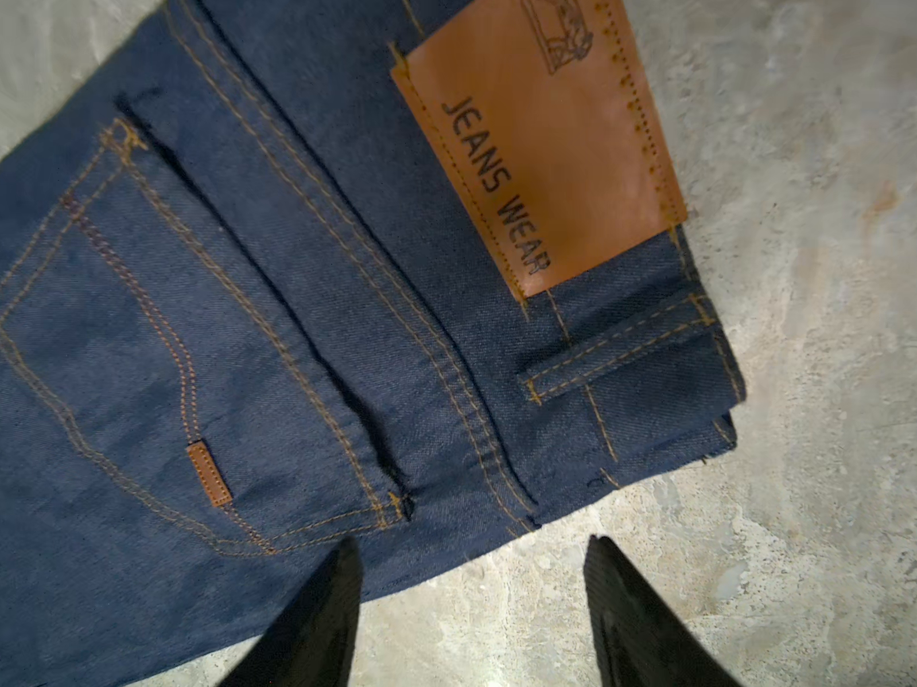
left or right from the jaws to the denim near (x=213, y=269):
left
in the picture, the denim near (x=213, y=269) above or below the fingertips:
above
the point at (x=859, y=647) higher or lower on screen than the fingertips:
lower
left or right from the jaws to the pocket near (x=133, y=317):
left
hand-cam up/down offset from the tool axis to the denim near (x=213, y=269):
up: 1.8 in
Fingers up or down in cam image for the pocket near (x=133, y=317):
up
